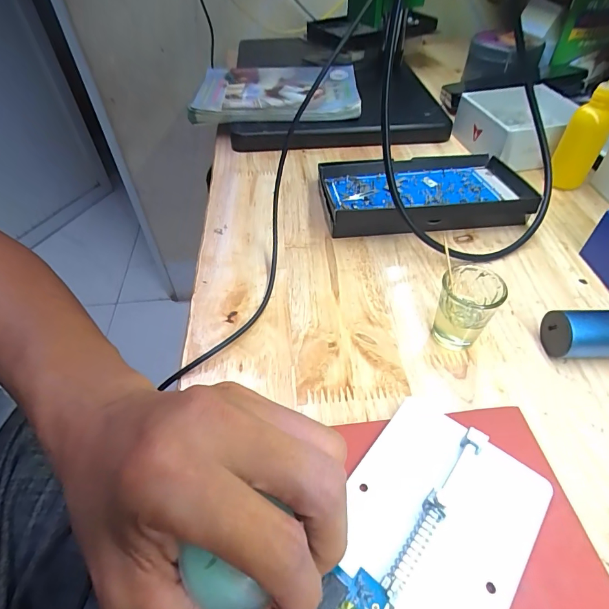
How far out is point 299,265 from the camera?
0.32m

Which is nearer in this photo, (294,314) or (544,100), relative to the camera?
(294,314)

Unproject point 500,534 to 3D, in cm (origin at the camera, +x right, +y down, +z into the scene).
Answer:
(8.9, 10.5, 17.8)

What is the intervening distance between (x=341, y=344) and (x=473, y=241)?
0.16 metres

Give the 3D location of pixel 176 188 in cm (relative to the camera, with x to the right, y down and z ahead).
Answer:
(-30.6, -27.8, 93.6)

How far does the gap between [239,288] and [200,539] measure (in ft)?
0.67

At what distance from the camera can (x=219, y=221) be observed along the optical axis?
13.95 inches

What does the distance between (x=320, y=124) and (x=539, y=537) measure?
0.41 metres

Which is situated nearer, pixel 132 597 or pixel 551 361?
pixel 132 597

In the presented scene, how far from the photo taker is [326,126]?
0.44m

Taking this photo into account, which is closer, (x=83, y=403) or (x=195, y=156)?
(x=83, y=403)

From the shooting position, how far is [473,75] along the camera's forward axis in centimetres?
49.7

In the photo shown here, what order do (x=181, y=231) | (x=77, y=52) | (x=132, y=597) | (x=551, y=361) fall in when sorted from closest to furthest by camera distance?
(x=132, y=597), (x=551, y=361), (x=77, y=52), (x=181, y=231)

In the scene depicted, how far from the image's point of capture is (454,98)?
0.46 metres

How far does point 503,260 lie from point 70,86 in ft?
5.18

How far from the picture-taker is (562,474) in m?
0.21

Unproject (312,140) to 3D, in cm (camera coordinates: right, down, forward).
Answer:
(0.9, -18.2, 43.3)

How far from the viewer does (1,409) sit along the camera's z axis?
0.39 metres

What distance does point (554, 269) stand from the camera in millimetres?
305

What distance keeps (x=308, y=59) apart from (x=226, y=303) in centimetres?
44.2

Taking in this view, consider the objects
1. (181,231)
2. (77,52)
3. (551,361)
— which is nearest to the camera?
(551,361)

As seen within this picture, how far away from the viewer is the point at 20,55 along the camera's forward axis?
1.21m

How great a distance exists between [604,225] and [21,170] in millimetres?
1728
